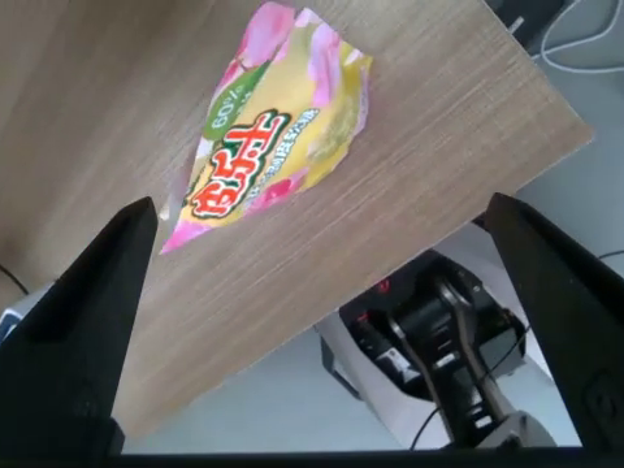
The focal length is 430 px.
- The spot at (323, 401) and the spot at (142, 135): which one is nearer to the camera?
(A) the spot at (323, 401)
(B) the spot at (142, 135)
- B
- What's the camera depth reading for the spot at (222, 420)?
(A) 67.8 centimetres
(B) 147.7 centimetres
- B
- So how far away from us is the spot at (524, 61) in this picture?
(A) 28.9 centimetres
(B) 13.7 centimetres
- A
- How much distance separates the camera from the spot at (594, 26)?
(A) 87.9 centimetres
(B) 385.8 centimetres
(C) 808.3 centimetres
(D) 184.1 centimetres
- A
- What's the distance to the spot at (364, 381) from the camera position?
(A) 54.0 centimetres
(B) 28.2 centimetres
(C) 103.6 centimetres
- C
